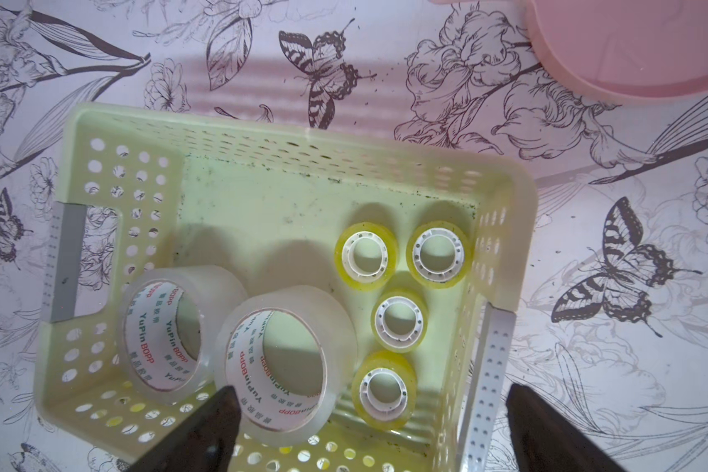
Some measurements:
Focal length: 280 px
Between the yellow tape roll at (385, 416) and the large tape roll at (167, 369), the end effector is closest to the yellow tape roll.
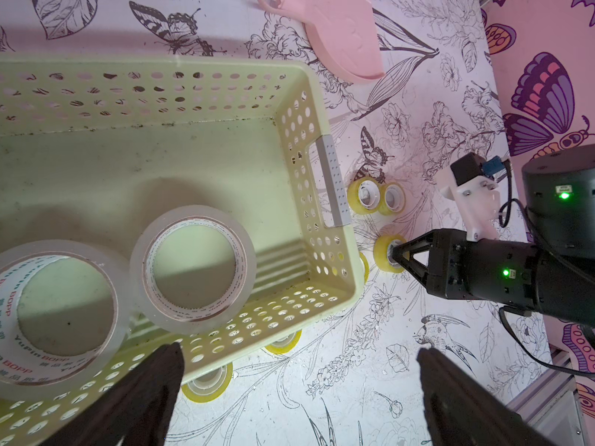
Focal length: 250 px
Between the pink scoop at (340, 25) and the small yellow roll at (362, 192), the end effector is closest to the small yellow roll.
